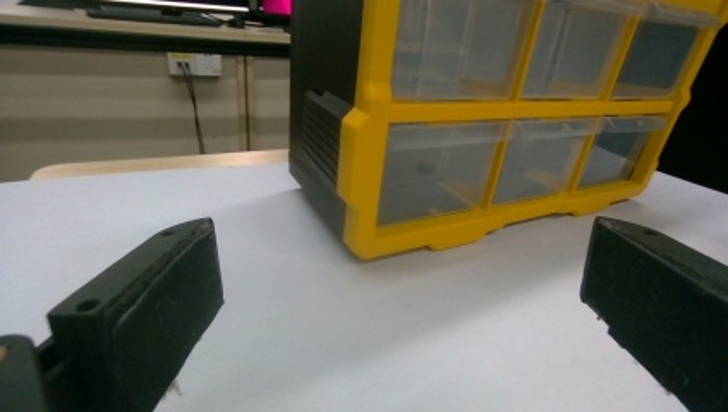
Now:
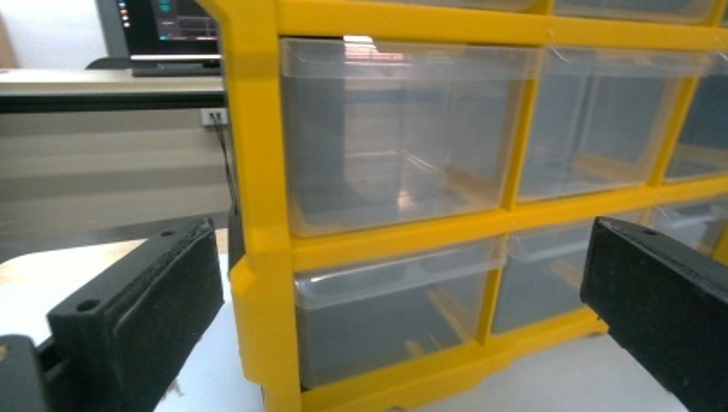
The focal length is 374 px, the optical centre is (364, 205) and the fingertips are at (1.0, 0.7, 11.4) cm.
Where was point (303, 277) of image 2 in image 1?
[392, 126]
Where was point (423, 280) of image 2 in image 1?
[459, 142]
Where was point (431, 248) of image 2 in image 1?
[465, 120]
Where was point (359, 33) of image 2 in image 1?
out of view
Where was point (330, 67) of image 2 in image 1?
out of view
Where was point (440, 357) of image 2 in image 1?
[455, 217]
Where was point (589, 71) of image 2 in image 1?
[568, 3]
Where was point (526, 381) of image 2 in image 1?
[512, 239]
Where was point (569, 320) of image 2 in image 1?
[543, 200]
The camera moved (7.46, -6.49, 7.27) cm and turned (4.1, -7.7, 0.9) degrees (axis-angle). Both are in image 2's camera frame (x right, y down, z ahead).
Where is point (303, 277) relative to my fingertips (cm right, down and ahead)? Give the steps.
Same point in image 1: (392, 126)
Lens distortion: small
Without the rotation = (392, 126) rotated by (-4.1, 7.7, -0.9) degrees = (442, 152)
Parallax in x = 442 - 303 = 139 px
Pixels from centre = 442 - 364 = 78 px
Depth = (focal length × move right - pixels from centre × move ahead) / parallax = (374 × 7.46 - 78 × 7.27) / 139 = (2790.04 - 567.06) / 139 = 2222.98 / 139 = 16.0 cm
Right of the camera = (x - centre x) × depth / focal length = (303 - 364) × 16.0 / 374 = -2.6 cm
Down from the camera = (y - centre y) × depth / focal length = (277 - 205) × 16.0 / 374 = 3.1 cm
From the fingertips = (right, down, depth) - fingertips = (-2.6, 3.1, 16.0) - (1.0, 0.7, 11.4) = (-3.6, 2.4, 4.6) cm
Would closing now pinch that exact spot? no
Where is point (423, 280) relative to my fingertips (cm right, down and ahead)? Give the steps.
Same point in image 1: (459, 142)
Lens distortion: small
Without the rotation = (459, 142) rotated by (-4.1, 7.7, -0.9) degrees = (513, 165)
Parallax in y = 165 - 280 = -115 px
Pixels from centre = 165 - 205 = -40 px
Depth = (focal length × move down - pixels from centre × move ahead) / parallax = (374 × (-6.49) - (-40) × 7.27) / (-115) = (-2427.26 - (-290.8)) / (-115) = -2136.46 / (-115) = 18.6 cm
Right of the camera = (x - centre x) × depth / focal length = (423 - 364) × 18.6 / 374 = 2.9 cm
Down from the camera = (y - centre y) × depth / focal length = (280 - 205) × 18.6 / 374 = 3.7 cm
From the fingertips = (right, down, depth) - fingertips = (2.9, 3.7, 18.6) - (1.0, 0.7, 11.4) = (1.9, 3.0, 7.2) cm
Would closing now pinch that exact spot? no
